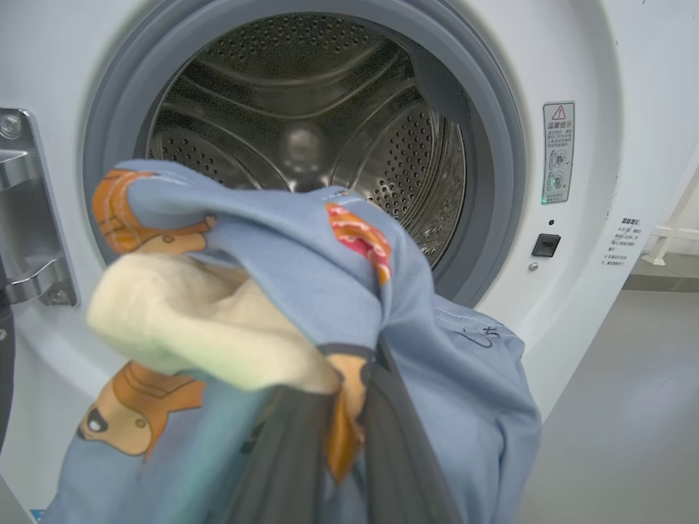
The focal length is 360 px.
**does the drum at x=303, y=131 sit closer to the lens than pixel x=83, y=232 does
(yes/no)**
no

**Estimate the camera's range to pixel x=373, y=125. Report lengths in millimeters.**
549mm

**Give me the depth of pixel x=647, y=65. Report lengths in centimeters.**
23.0cm

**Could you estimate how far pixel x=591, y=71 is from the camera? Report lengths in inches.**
9.4in

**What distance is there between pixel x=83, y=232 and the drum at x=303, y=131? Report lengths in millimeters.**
360mm

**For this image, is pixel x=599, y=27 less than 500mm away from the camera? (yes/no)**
yes

